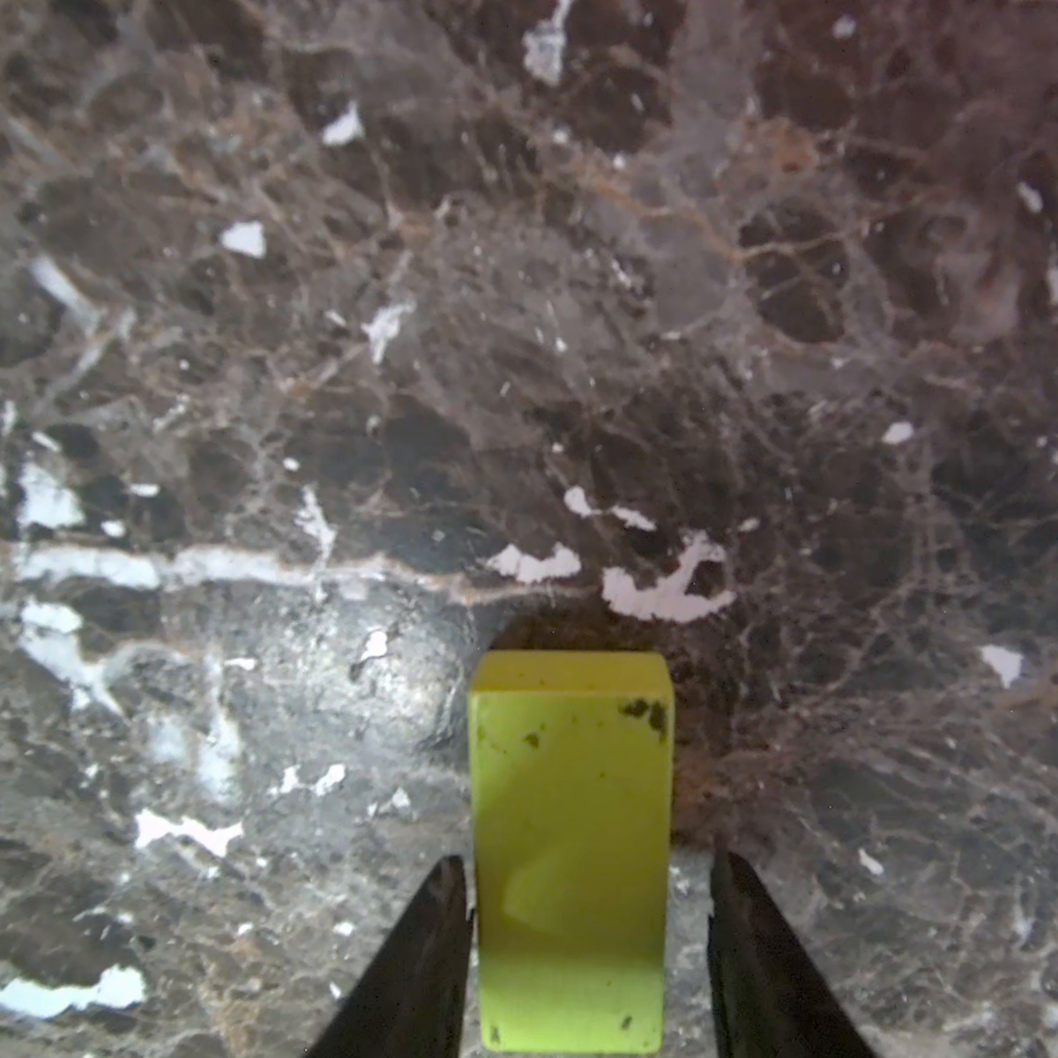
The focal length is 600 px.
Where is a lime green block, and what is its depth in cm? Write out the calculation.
Position in the image: (571, 718)
Edges: (475, 850), (669, 853)
Size in pixels = sqrt((669 - 475)^2 + (853 - 850)^2) = 194 px
True size: about 2.9 cm
Distance from the camera = focal length * true size / size in pixels = 600 * 2.9 / 194 = 9.0 cm
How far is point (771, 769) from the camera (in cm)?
10.1
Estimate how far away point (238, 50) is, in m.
0.080
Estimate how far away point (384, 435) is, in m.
0.090
